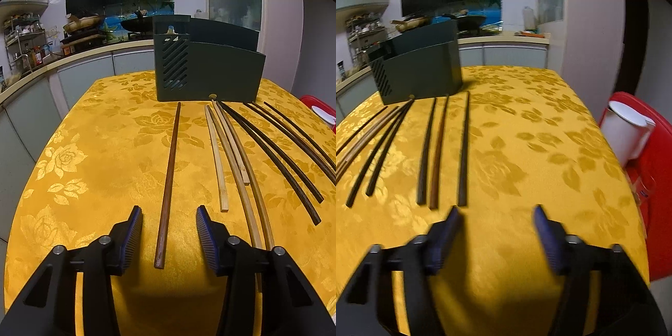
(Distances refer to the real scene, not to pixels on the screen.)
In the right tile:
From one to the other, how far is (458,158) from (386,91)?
30.2 cm

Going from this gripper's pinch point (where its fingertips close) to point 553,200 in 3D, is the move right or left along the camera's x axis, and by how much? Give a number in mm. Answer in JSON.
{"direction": "right", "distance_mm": 49}

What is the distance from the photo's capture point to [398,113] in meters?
0.249

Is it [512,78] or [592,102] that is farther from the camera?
[592,102]

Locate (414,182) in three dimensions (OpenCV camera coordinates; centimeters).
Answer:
(-9.2, 1.5, 14.5)

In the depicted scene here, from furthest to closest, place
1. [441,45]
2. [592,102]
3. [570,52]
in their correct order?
[592,102] → [570,52] → [441,45]

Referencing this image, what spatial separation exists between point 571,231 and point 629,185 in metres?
0.102

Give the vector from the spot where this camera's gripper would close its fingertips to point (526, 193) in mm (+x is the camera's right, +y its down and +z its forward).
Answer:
(25, -15, 11)

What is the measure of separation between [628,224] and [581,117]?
0.187 metres

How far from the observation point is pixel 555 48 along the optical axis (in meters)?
0.618

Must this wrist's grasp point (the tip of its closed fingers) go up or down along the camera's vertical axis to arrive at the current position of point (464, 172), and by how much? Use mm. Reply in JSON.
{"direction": "up", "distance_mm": 33}

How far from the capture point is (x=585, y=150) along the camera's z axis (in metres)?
0.181

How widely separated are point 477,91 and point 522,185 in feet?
0.795

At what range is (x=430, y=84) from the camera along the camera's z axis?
0.872ft

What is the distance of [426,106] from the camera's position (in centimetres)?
26.2

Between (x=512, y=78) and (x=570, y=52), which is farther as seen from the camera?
(x=570, y=52)

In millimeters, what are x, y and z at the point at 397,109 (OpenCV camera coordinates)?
(-215, -121, 256)

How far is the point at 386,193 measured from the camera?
133 millimetres

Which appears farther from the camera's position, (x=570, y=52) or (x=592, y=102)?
(x=592, y=102)

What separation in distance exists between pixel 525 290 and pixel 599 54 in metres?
0.873

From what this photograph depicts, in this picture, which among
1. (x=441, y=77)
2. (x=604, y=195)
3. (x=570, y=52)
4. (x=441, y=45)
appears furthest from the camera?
(x=570, y=52)

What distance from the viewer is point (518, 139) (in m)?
0.189

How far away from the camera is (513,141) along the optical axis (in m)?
0.187

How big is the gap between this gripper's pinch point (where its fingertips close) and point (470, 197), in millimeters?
29

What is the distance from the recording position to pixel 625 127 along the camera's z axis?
32.7 cm

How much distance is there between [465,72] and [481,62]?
1.735 ft

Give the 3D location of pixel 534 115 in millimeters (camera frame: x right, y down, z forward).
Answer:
(46, -80, 231)
